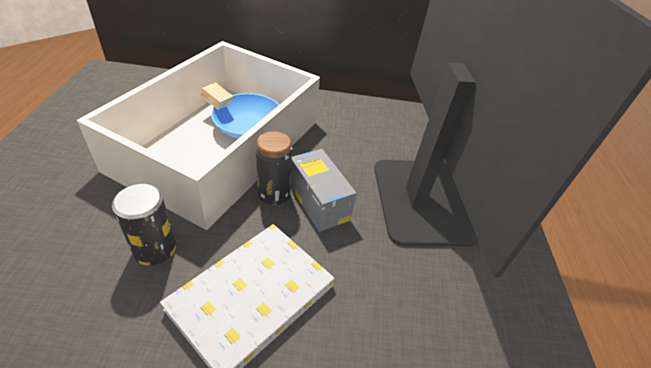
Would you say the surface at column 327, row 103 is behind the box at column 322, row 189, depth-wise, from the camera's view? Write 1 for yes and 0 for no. 1
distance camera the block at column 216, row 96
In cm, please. 84.3cm
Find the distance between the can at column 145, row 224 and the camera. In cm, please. 54.5cm
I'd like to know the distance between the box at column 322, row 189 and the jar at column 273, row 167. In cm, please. 9.0cm
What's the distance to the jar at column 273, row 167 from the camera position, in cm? 65.5cm
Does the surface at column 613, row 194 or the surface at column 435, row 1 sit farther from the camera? The surface at column 613, row 194
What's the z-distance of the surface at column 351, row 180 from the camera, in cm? 79.5cm
